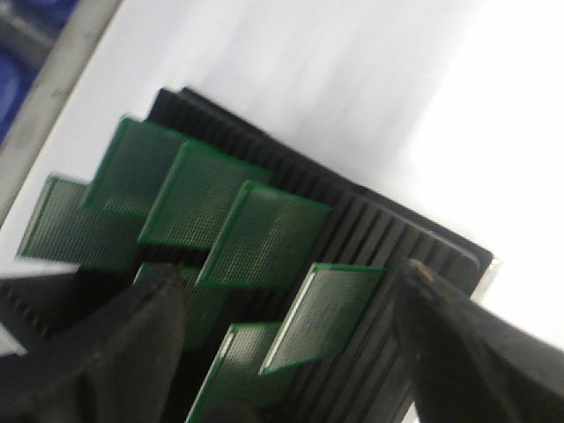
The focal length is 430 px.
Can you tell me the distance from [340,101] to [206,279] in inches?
6.52

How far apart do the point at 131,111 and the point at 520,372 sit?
1.225 feet

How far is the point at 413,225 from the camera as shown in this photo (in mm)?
260

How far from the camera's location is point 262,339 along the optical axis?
0.246 m

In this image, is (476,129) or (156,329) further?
(476,129)

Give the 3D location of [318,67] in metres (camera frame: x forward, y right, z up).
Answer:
(0.329, 0.027, 0.095)

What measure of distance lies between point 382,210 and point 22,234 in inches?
13.31

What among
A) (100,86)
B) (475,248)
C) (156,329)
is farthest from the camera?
(100,86)

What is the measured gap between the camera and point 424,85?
0.300m

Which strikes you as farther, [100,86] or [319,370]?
[100,86]

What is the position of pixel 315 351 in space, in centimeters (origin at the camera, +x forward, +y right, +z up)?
(24.5, 1.8, -9.0)

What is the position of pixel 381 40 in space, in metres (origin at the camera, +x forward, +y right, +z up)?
(0.315, 0.071, 0.110)

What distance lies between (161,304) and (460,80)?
26.3 cm

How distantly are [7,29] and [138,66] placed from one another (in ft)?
0.378

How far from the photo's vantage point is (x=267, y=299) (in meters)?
0.291

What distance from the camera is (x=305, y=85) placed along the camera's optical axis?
33.1cm

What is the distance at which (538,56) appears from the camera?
0.913ft

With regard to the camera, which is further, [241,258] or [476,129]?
[476,129]

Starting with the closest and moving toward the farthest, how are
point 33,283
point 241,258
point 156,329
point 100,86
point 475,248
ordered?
point 156,329 → point 241,258 → point 475,248 → point 33,283 → point 100,86

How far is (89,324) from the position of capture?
0.082 m

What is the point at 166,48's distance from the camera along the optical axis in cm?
38.0

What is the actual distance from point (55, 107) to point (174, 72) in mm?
125

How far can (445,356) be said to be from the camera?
0.088 metres
